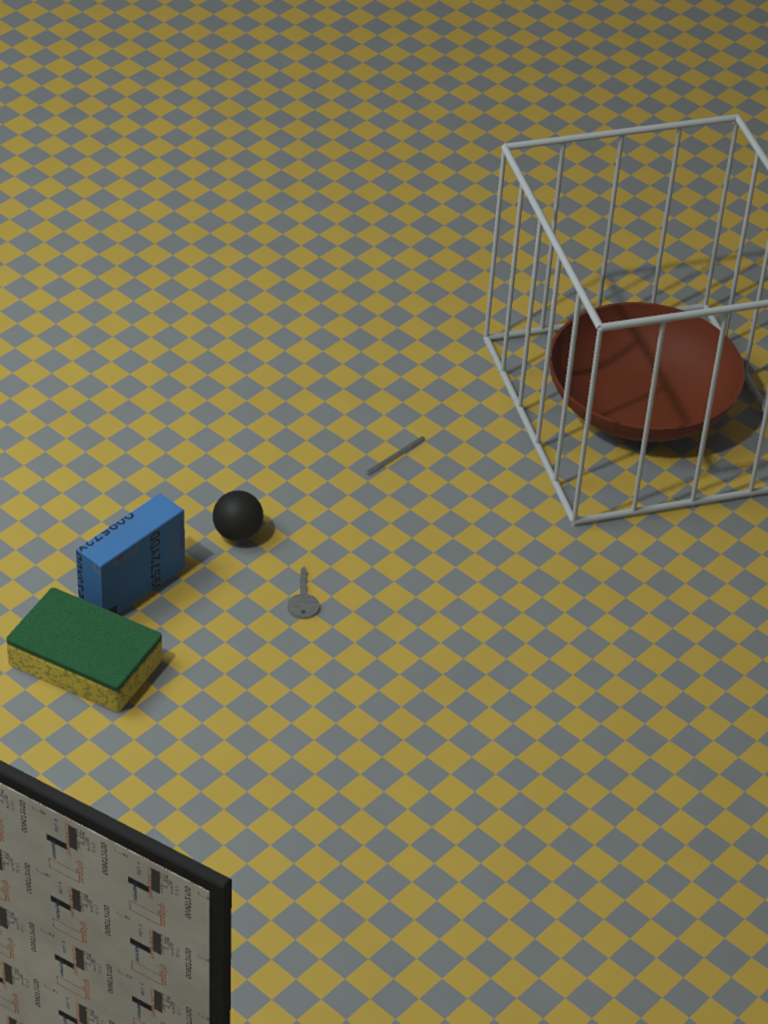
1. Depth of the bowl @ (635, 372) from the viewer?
Around 2.31 meters.
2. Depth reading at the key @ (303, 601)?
Depth: 2.08 meters.
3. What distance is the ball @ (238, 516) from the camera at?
Around 2.10 meters.
